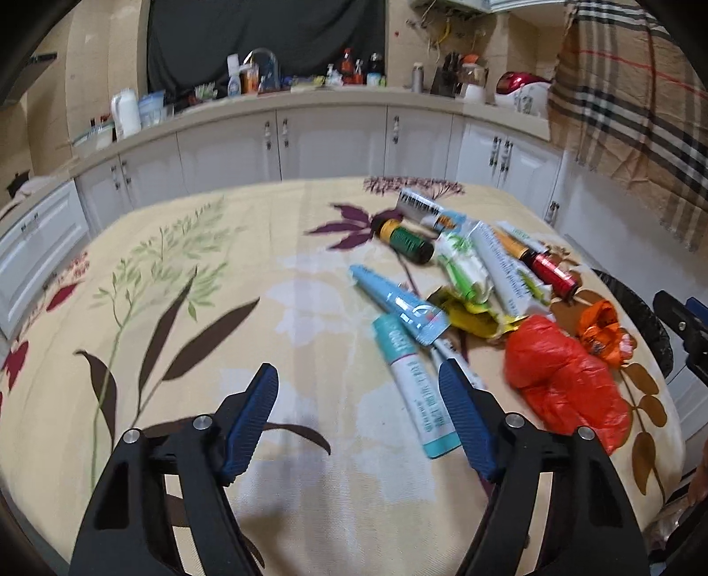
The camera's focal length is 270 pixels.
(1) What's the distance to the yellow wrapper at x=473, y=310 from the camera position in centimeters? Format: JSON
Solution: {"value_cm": 15}
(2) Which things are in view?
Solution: Tubes, batteries, crumpled wrappers, a red plastic bag, a patterned tablecloth, white cabinets, a counter with bottles and a kettle, and a checked curtain.
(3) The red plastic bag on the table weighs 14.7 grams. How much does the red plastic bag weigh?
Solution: 14.7 grams.
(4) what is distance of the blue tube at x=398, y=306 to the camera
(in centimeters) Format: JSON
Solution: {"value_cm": 18}
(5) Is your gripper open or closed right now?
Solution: It is open.
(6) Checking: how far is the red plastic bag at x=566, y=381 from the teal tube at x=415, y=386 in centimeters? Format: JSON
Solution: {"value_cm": 9}
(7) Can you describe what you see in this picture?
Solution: Your gripper is over a table with a leaf-patterned cloth, where tubes, batteries and crumpled wrappers lie in a pile, with a kitchen counter and white cabinets behind.
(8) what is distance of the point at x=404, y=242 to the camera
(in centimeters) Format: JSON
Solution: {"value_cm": 23}
